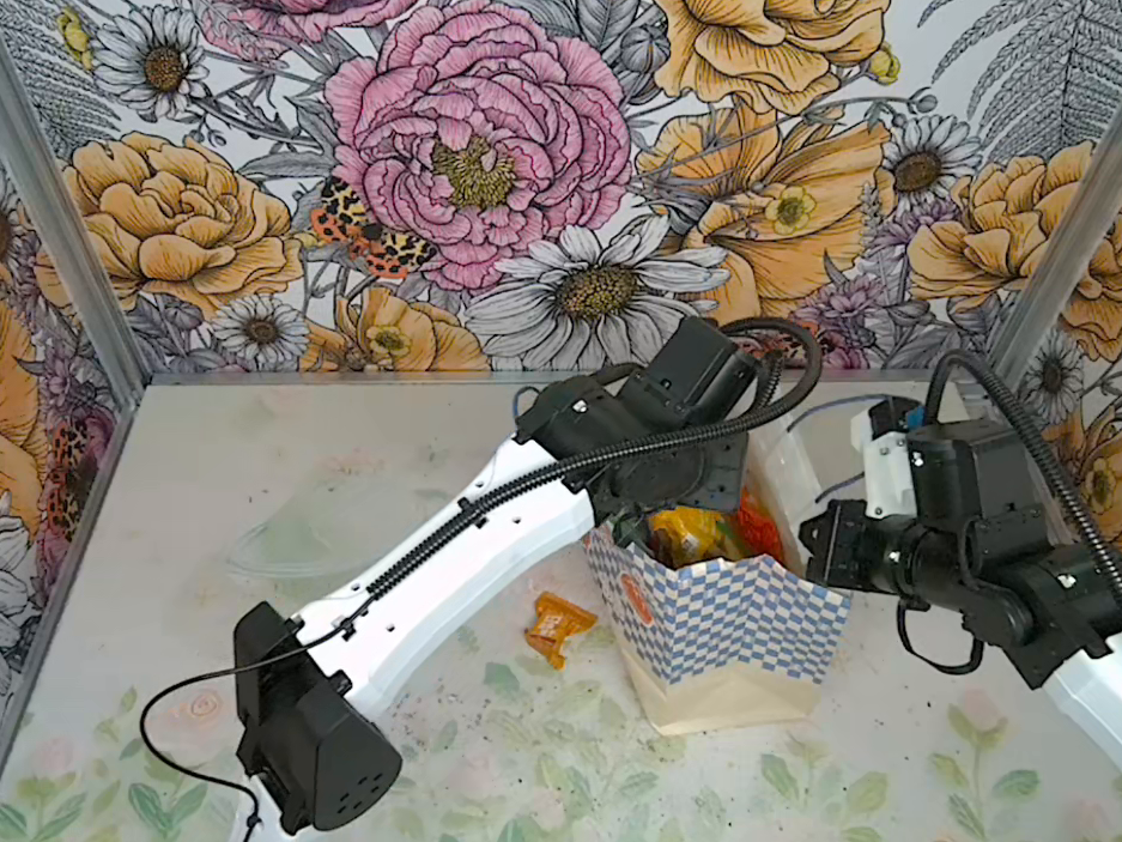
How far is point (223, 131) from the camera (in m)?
0.986
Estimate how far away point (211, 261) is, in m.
1.119
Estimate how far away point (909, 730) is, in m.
0.933
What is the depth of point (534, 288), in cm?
115.7
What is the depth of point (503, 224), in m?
1.083
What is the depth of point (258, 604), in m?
0.515
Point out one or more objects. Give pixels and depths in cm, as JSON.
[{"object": "red snack packet", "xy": [757, 529], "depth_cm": 91.8}, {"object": "small orange candy packet", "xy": [557, 619], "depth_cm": 97.9}, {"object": "blue checkered paper bag", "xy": [731, 643], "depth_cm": 83.1}]
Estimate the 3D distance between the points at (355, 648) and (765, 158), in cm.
78.4
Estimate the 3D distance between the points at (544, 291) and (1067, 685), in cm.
79.5
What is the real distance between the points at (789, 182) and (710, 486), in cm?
51.7
